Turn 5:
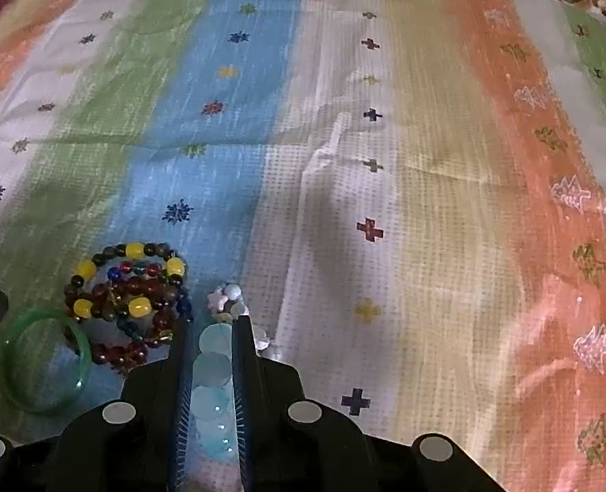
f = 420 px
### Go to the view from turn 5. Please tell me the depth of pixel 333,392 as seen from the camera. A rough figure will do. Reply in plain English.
Pixel 333,392 sits about 24 centimeters away.

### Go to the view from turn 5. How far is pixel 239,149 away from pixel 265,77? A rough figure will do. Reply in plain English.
Approximately 10 centimeters.

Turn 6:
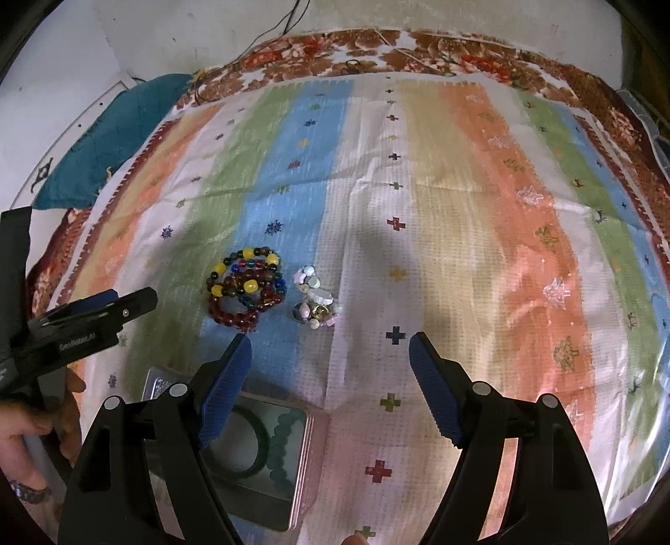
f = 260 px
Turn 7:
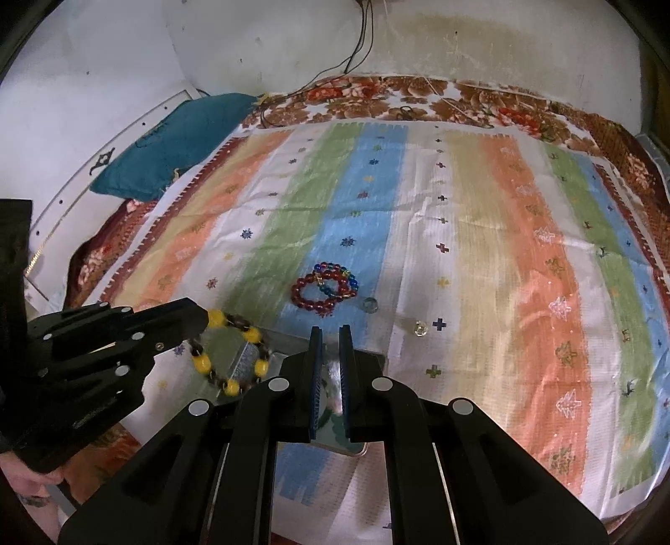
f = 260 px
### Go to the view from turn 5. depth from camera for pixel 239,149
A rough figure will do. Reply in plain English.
Approximately 32 centimeters.

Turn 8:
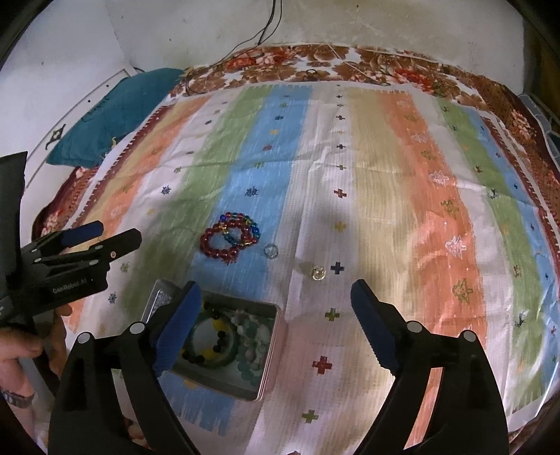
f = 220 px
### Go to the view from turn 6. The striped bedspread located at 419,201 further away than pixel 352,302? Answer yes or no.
Yes

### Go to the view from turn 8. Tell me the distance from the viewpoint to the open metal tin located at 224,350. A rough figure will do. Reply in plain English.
The depth is 21 centimeters.

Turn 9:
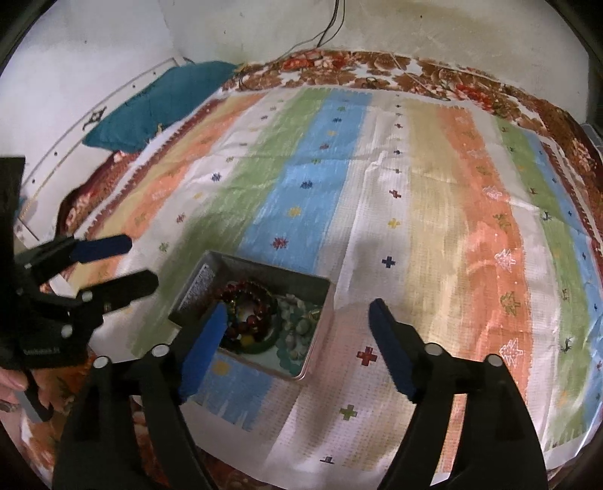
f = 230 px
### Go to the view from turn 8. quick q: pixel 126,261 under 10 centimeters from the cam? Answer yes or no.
No

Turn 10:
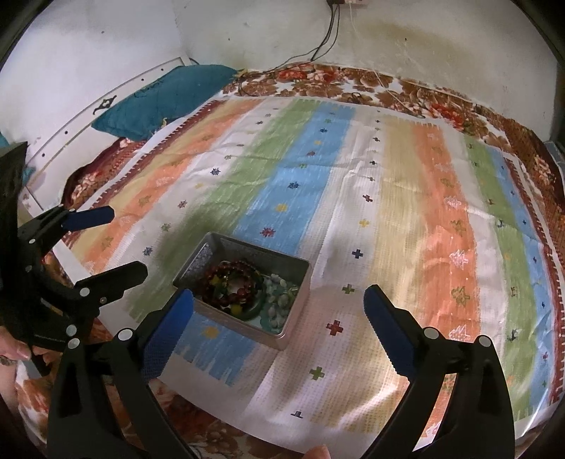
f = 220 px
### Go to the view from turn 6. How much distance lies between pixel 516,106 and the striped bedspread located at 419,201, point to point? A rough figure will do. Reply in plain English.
Best guess: 42 centimeters.

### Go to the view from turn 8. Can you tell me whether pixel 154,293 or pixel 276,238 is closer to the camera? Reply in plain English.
The closer one is pixel 154,293.

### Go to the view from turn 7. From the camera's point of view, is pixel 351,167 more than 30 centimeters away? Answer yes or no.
Yes

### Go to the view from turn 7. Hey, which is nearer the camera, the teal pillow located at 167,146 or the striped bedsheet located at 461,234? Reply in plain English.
The striped bedsheet is closer.

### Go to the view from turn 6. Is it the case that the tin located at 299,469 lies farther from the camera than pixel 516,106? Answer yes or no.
No

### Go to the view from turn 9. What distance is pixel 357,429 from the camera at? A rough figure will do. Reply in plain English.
Roughly 16 centimeters from the viewpoint.

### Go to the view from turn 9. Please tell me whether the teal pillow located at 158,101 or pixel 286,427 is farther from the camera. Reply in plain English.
It's the teal pillow located at 158,101.

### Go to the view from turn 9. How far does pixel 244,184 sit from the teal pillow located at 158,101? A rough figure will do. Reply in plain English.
My estimate is 64 centimeters.

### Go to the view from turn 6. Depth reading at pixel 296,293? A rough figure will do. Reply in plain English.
25 centimeters or so.

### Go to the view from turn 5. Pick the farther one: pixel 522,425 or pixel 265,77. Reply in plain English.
Pixel 265,77, I'd say.

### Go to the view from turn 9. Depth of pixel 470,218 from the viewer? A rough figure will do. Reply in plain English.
Looks like 28 centimeters.

